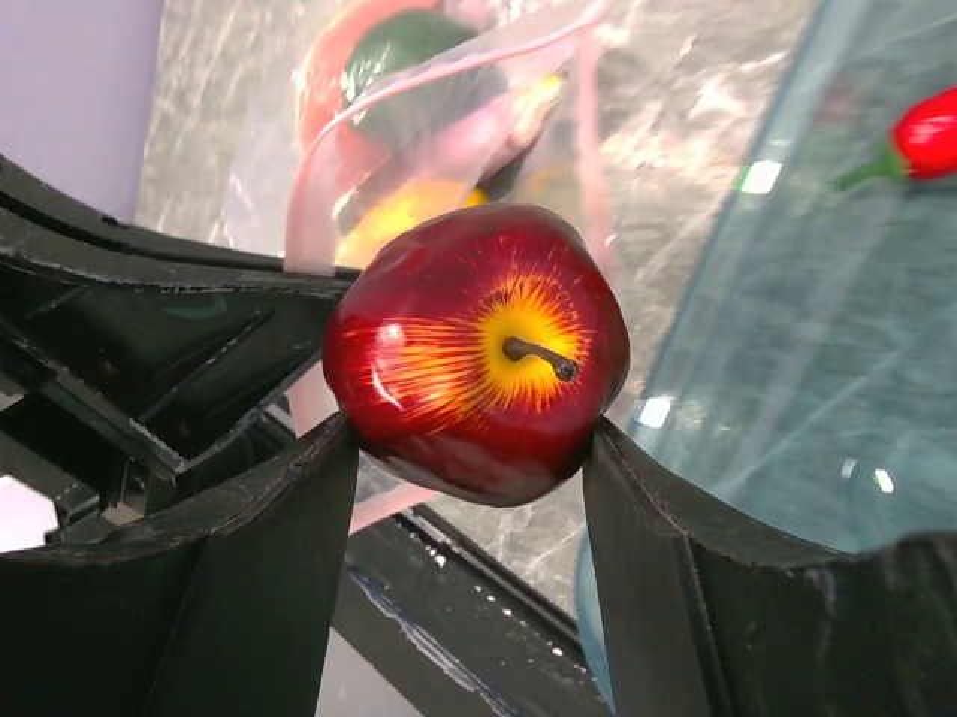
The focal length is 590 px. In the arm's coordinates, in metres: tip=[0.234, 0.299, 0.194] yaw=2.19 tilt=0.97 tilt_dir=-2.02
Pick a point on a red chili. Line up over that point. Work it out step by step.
Red chili: pixel (918, 153)
Going straight down, the gripper lands at: (468, 428)
Gap right in the image ≈ 0.091 m
Gap up in the image ≈ 0.088 m
Image right, in the arm's axes = (cos(yaw), sin(yaw)) = (cos(2.19), sin(2.19)) = (-0.580, 0.814)
Image up, in the arm's axes = (-sin(yaw), cos(yaw)) = (-0.814, -0.580)
Move = gap right · image right + gap up · image up = 0.091 · (-0.580, 0.814) + 0.088 · (-0.814, -0.580) = (-0.124, 0.023) m
New position = tip + move = (0.234, 0.299) + (-0.124, 0.023) = (0.110, 0.322) m
Length of the move = √((-0.124)² + 0.023²) = 0.126 m
Lined up already (within 0.02 m)? 0.126 ≥ 0.02, so no
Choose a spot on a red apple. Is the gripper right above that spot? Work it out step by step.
Red apple: pixel (476, 344)
Going straight down, the gripper lands at: (468, 428)
Gap right in the image ≈ 0.018 m
Gap up in the image ≈ 0.023 m
Image right, in the arm's axes = (cos(yaw), sin(yaw)) = (cos(2.19), sin(2.19)) = (-0.580, 0.814)
Image up, in the arm's axes = (-sin(yaw), cos(yaw)) = (-0.814, -0.580)
Move = gap right · image right + gap up · image up = 0.018 · (-0.580, 0.814) + 0.023 · (-0.814, -0.580) = (-0.029, 0.001) m
New position = tip + move = (0.234, 0.299) + (-0.029, 0.001) = (0.205, 0.300) m
Length of the move = √((-0.029)² + 0.001²) = 0.029 m
Lined up (within 0.02 m)? 0.029 ≥ 0.02, so no
